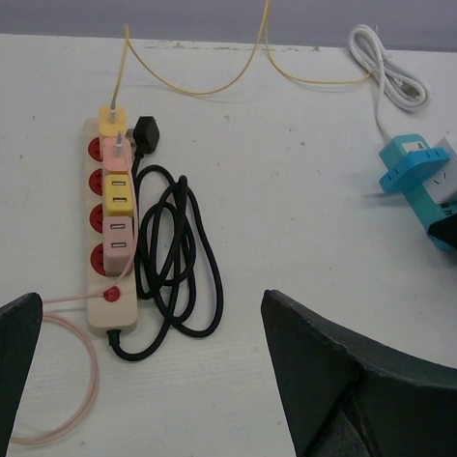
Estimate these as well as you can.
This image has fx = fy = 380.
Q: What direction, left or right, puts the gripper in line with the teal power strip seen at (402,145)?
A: right
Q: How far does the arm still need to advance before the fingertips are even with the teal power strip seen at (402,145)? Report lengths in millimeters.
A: about 290 mm
